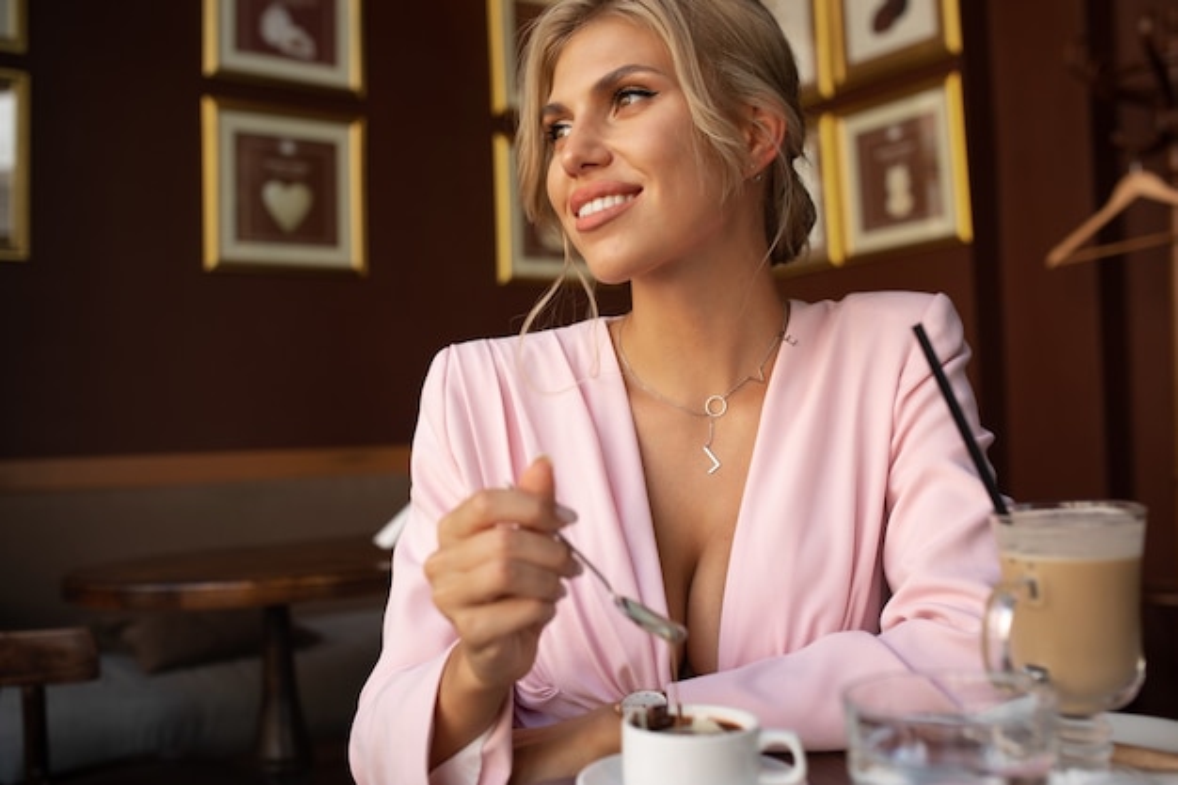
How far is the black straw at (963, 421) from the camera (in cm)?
109.1
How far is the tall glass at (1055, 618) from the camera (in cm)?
89.6
